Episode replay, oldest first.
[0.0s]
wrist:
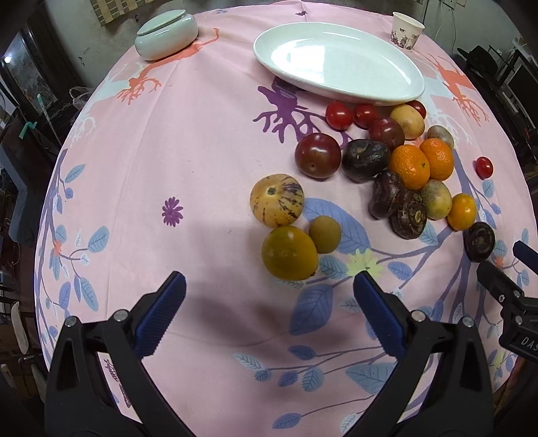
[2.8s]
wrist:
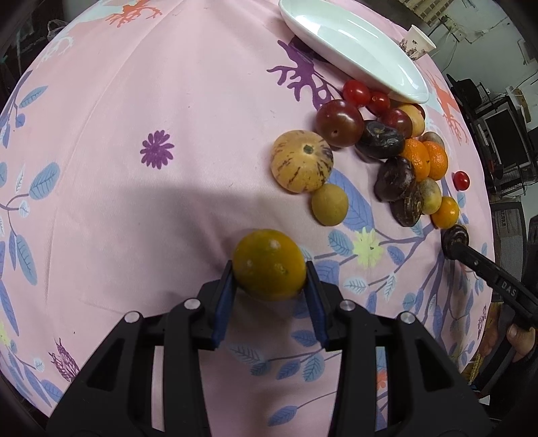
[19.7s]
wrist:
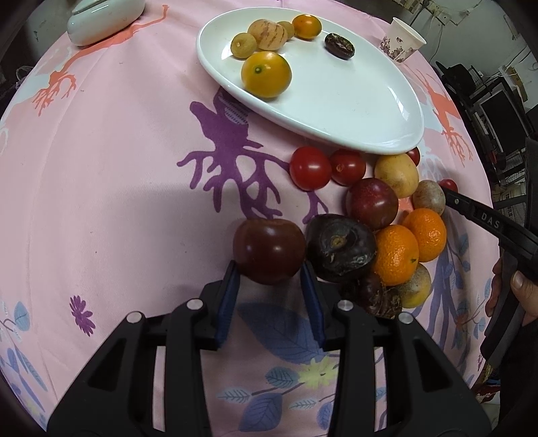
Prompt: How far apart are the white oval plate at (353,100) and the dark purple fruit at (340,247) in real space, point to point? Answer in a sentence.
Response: Taking depth into account, the white oval plate at (353,100) and the dark purple fruit at (340,247) are 16.0 cm apart.

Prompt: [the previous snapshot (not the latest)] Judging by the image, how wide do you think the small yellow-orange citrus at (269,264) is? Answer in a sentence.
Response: To fit around the small yellow-orange citrus at (269,264), the fingers should spread 3.7 cm.

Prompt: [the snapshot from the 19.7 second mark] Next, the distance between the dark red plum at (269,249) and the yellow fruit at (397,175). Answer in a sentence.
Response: The vector from the dark red plum at (269,249) to the yellow fruit at (397,175) has a length of 12.6 cm.

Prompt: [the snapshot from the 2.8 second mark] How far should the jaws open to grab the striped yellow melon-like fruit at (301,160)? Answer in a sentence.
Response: To fit around the striped yellow melon-like fruit at (301,160), the fingers should spread 3.9 cm.

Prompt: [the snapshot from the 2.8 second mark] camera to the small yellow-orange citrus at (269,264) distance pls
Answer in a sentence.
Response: As far as I can tell, the small yellow-orange citrus at (269,264) is 9.5 cm from the camera.

